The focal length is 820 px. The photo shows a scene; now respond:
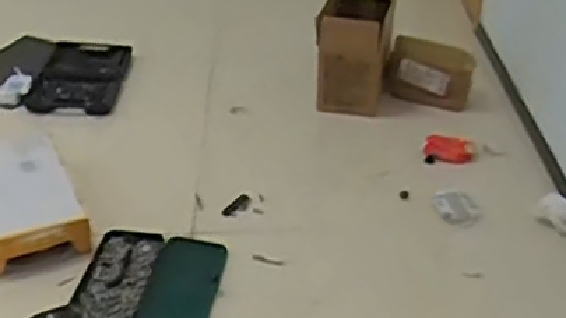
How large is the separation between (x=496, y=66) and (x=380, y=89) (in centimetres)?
36.9

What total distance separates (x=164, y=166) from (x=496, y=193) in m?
0.698

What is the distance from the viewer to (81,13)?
2.436 m

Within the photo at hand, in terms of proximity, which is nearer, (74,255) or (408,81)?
(74,255)

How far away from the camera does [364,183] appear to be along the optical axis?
166.9 cm

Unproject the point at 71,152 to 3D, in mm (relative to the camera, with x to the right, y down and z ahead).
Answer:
(-481, -14, 1911)

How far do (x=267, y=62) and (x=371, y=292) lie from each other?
0.897m

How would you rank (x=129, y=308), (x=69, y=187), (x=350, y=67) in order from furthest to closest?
(x=350, y=67) → (x=69, y=187) → (x=129, y=308)

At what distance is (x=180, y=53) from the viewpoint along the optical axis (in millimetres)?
2087

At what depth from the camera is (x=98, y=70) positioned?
6.870 ft

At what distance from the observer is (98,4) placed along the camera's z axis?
2494 mm

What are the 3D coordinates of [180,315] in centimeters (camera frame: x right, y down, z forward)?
(-17.4, 26.8, 142.0)

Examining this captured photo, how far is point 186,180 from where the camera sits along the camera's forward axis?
1706 millimetres

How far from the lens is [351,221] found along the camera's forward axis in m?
1.599

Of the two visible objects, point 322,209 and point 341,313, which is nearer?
point 341,313

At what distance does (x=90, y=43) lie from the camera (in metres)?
2.168

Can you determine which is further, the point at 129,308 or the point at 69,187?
the point at 69,187

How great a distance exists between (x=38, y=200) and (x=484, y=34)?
4.102 ft

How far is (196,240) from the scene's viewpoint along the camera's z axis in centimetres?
156.7

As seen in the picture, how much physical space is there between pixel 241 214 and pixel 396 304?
370 millimetres

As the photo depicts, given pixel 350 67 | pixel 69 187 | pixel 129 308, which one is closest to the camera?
pixel 129 308

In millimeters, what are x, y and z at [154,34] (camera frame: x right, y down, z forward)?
(-347, -338, 2250)

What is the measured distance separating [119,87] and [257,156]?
0.476m
